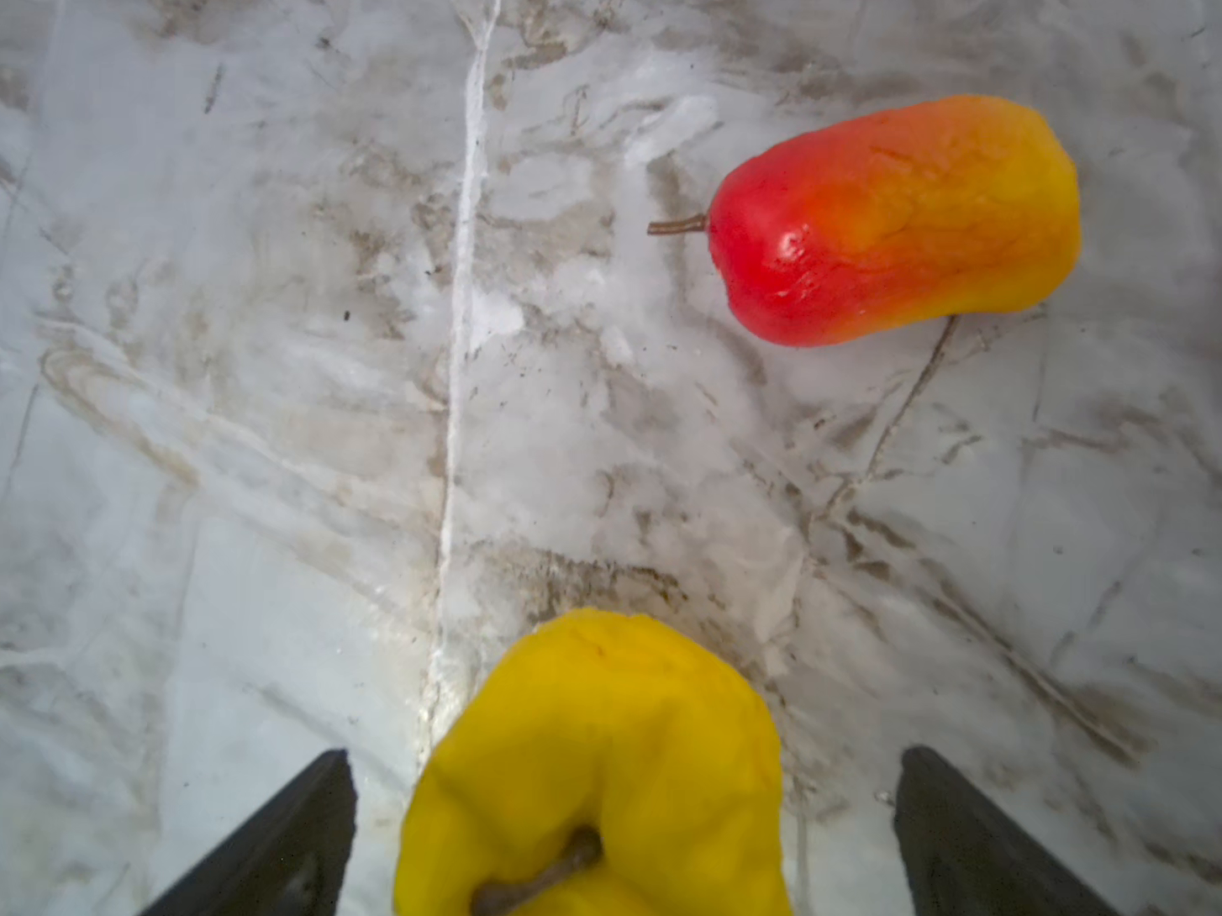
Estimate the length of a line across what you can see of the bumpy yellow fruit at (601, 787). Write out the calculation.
True span ≈ 5.8 cm
Edge pixels: (416, 787), (781, 787)
Span in pixels = 781 − 416 = 365 px
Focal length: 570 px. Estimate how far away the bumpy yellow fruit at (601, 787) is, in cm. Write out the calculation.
Depth = focal length × true span / span in pixels = 570 × 5.8 / 365 = 9.1 cm
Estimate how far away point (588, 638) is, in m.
0.097
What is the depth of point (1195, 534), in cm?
13.0
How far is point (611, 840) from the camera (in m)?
0.085
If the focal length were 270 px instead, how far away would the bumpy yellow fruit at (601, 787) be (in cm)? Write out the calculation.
Depth = focal length × true span / span in pixels = 270 × 5.8 / 365 = 4.3 cm
